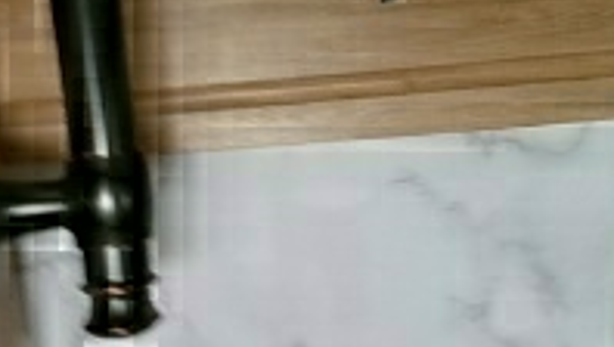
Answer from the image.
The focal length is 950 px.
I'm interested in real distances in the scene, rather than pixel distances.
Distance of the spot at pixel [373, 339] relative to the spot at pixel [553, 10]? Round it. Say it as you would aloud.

Fourteen centimetres

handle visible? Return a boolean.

True

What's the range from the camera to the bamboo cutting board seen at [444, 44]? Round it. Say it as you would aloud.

Thirty-five centimetres

